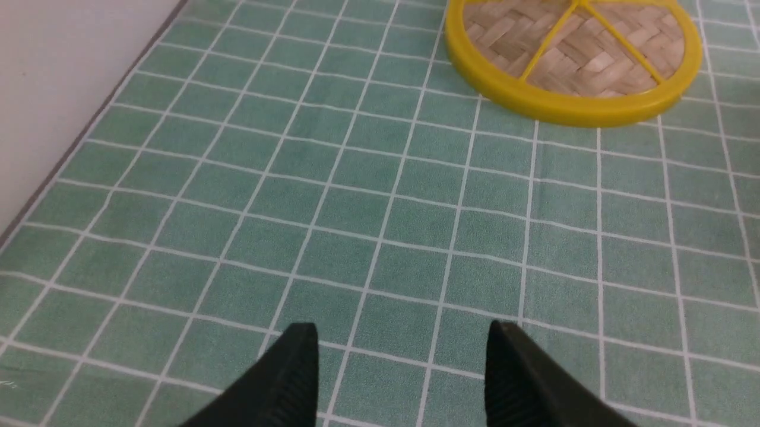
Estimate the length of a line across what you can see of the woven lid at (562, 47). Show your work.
True size ≈ 18.5 cm
Edges: (474, 45), (683, 52)
Size in the image = √((683 − 474)² + (52 − 45)²) = 209 px
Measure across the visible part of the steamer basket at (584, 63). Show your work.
True size ≈ 21.5 cm
Edges: (453, 63), (699, 63)
Size in the image = 699 − 453 = 246 px
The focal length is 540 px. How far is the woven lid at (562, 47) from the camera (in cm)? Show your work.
Distance = focal length × true size / size in the image = 540 × 18.5 / 209 = 47.8 cm
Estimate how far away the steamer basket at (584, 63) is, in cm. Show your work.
Distance = focal length × true size / size in the image = 540 × 21.5 / 246 = 47.2 cm
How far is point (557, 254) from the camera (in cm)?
37.1
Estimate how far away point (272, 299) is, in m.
0.35
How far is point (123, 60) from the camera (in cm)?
48.7
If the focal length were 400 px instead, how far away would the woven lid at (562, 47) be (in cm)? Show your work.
Distance = focal length × true size / size in the image = 400 × 18.5 / 209 = 35.4 cm
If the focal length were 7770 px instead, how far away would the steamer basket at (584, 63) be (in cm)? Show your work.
Distance = focal length × true size / size in the image = 7770 × 21.5 / 246 = 679.1 cm
